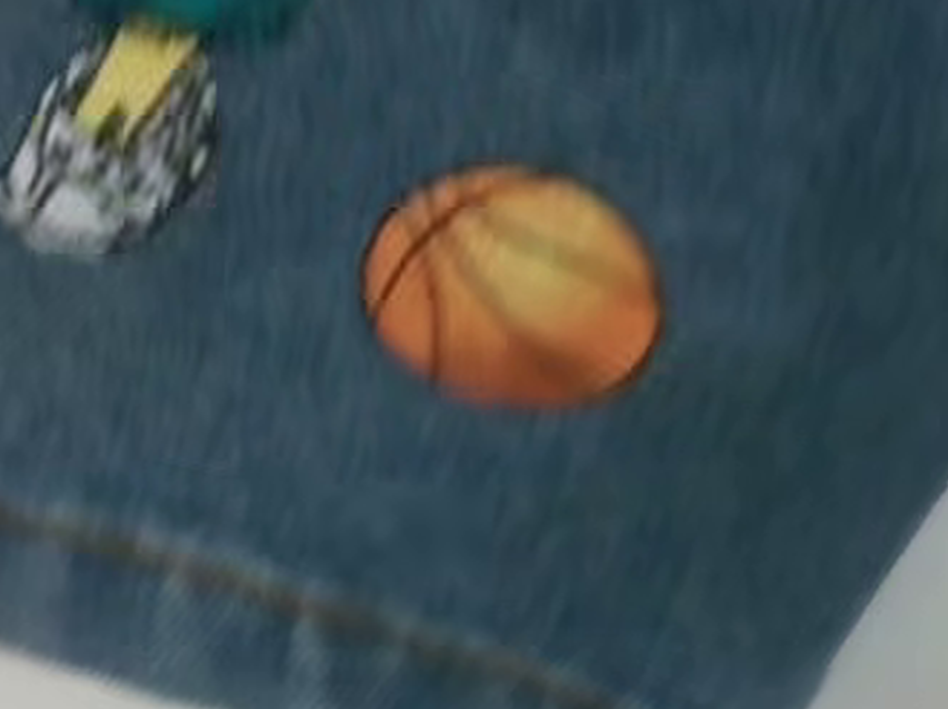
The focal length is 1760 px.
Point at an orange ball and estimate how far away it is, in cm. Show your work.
Pixel: (508, 281)
Opposite edges: (364, 288), (655, 288)
Span in pixels = 655 − 364 = 291 px
Physical span ≈ 2.8 cm
Depth = focal length × physical span ÷ span in pixels = 1760 × 2.8 ÷ 291 = 16.9 cm
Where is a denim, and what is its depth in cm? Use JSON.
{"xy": [860, 12], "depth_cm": 16.3}
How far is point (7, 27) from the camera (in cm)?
15.9
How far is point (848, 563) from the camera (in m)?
0.190
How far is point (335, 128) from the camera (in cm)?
16.4
